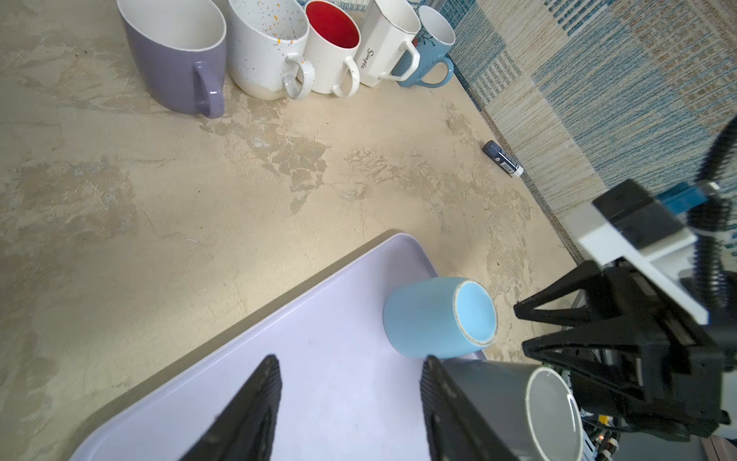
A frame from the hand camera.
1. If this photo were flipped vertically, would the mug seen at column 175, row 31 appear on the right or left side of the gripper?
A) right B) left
B
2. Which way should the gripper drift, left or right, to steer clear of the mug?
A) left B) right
B
